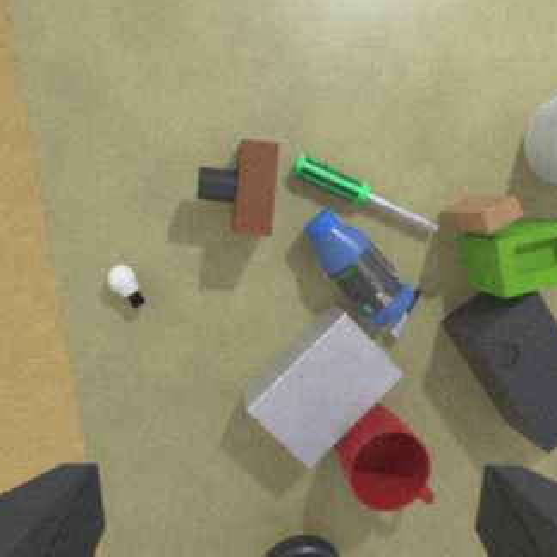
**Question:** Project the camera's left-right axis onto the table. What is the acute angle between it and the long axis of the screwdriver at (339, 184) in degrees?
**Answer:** 24

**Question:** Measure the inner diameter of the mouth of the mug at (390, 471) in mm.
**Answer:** 71

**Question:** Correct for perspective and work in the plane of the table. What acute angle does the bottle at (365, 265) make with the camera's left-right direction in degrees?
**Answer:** 48

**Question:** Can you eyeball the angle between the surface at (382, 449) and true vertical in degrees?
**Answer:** 89

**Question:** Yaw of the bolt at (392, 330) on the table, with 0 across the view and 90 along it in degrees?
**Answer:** 59

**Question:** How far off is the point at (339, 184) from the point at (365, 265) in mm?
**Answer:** 77

